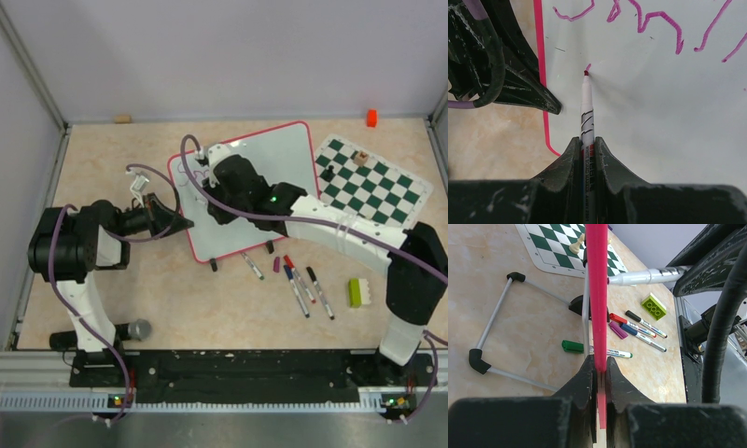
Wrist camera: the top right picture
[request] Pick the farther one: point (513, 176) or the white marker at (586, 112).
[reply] Of point (513, 176) and the white marker at (586, 112), the camera is farther from point (513, 176).
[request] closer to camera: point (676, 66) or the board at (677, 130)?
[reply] Between the board at (677, 130) and point (676, 66), the nearer to the camera turns out to be point (676, 66).
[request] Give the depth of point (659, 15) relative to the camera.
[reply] The camera is separated from point (659, 15) by 12.5 cm.
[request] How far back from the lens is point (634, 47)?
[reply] Seen from the camera, point (634, 47) lies at a depth of 14.4 cm.
